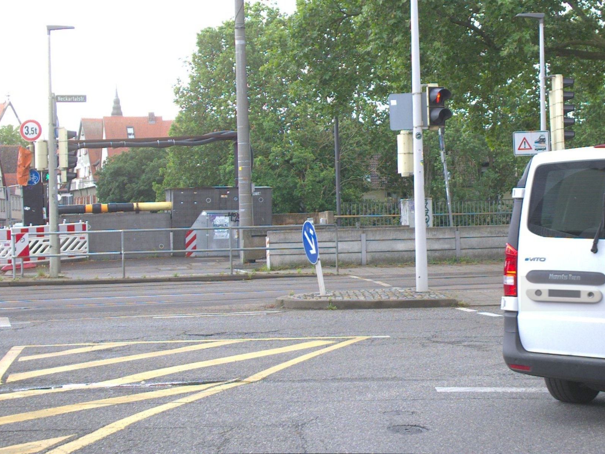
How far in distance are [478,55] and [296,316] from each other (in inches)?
859

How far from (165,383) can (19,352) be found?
289 centimetres

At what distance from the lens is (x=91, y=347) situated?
13426 millimetres

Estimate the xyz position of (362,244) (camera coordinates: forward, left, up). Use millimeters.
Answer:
(28088, -1300, -378)

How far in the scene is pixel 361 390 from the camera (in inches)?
415

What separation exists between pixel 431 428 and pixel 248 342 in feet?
17.1

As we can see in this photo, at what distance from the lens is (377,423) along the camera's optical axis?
891 centimetres

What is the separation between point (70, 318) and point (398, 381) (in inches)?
283

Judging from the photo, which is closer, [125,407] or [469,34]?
[125,407]

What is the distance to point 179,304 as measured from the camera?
18.7 m

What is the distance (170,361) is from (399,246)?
1633 centimetres

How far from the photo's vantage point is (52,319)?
17.1 meters

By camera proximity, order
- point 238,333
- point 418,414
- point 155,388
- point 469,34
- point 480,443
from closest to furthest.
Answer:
point 480,443, point 418,414, point 155,388, point 238,333, point 469,34

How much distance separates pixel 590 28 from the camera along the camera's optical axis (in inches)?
1380

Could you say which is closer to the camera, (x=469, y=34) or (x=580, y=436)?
(x=580, y=436)

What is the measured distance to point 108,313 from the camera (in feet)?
58.0

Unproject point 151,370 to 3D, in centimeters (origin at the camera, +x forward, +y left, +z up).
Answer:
(1168, 136, -128)

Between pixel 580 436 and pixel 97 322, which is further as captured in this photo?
pixel 97 322

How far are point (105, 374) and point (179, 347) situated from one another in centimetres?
190

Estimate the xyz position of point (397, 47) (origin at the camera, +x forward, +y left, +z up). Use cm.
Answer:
(3222, -235, 444)

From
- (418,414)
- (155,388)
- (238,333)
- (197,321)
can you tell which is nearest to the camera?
(418,414)

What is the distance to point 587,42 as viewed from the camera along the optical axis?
39124 mm

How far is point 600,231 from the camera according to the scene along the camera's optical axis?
8167mm
